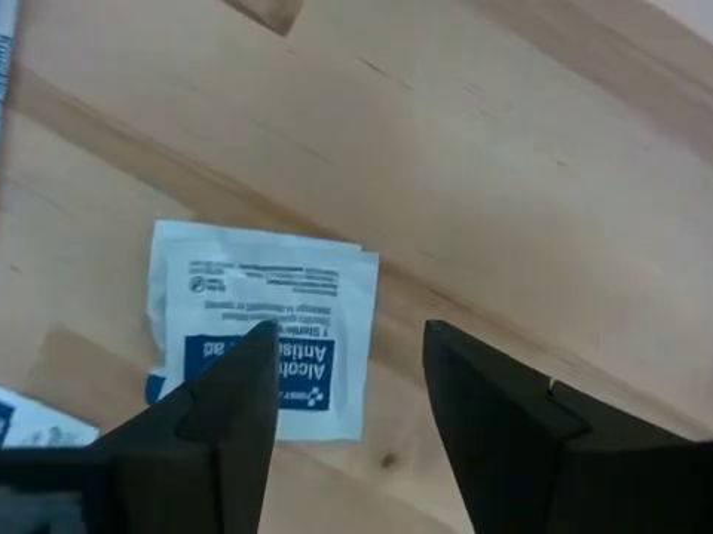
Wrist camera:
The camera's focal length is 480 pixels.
1. closer to camera: the surface at 150,424 or the packet at 317,304? Answer in a sentence.
It's the surface at 150,424.
2. closer to camera: the surface at 444,392 or the surface at 710,490? Answer in a sentence.
It's the surface at 710,490.
3. Along the viewing direction, how far away is the surface at 710,49? Tell me briefly.
0.111m or so.
